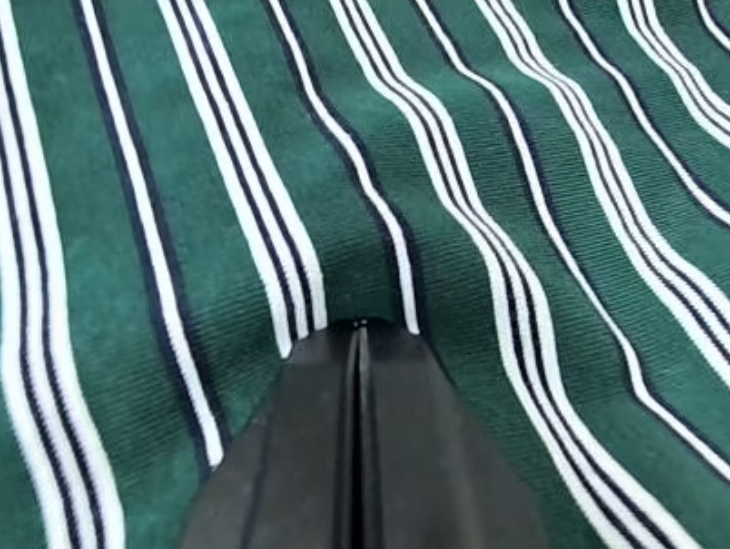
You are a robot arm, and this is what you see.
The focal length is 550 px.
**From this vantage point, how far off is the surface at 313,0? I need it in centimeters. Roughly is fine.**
13 cm

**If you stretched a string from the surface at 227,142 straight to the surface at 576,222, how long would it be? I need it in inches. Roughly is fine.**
3 in

